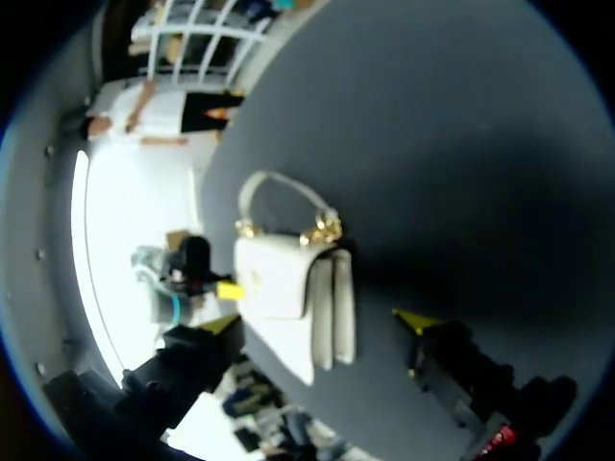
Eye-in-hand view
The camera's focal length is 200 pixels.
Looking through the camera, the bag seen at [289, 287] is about 17 cm away.
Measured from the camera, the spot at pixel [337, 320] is 18 cm away.
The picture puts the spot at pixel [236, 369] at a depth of 223 cm.
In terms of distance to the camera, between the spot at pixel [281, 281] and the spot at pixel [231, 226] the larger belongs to the spot at pixel [231, 226].
